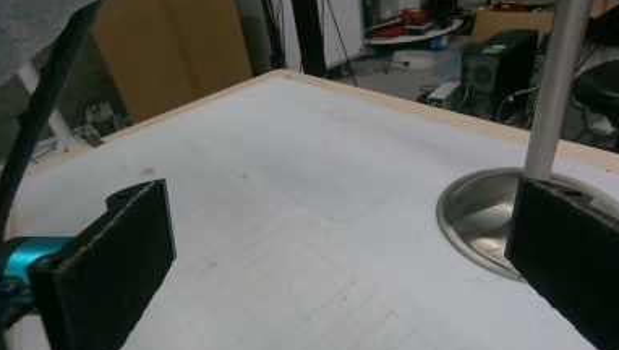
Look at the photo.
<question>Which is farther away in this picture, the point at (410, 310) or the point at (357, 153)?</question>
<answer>the point at (357, 153)</answer>
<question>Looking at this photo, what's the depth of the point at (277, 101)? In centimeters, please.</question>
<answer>64.2 cm</answer>
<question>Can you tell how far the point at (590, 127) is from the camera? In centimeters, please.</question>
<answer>142.8 cm</answer>
